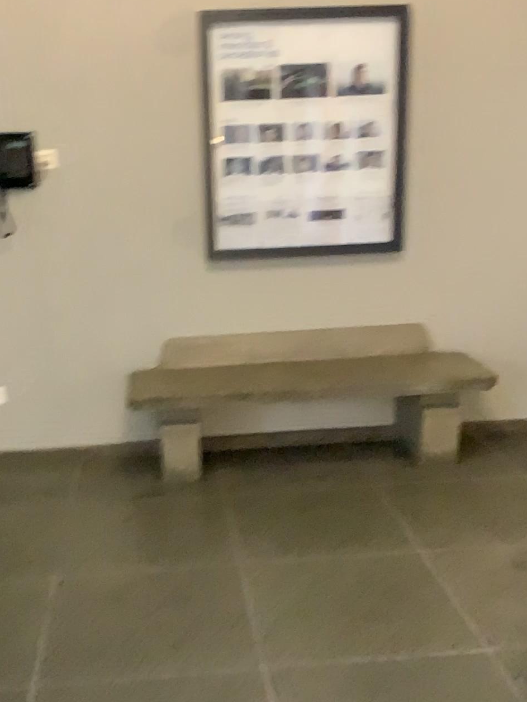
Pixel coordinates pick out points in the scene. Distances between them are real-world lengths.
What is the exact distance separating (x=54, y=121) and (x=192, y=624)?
243 centimetres

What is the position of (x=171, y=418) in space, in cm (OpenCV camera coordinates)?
(-43, 32, 414)

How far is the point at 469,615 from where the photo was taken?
9.70 ft

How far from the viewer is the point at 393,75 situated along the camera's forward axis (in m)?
4.29

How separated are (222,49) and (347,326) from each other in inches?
57.7

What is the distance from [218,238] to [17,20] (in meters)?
1.34

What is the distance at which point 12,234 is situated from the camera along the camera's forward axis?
13.9ft

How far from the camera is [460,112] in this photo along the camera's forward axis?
439 cm

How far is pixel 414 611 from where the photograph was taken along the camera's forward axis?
2993 millimetres

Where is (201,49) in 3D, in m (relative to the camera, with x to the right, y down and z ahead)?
(-0.29, -1.39, 4.15)

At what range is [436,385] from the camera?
167 inches

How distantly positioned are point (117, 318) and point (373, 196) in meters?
1.38

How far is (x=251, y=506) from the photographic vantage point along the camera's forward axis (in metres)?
3.93

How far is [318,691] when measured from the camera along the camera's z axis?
2.56 meters

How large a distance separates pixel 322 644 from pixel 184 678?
458 millimetres

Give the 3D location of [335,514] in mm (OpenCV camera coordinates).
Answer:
(305, 698, 3811)

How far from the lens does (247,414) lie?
172 inches

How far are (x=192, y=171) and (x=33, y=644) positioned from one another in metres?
2.36
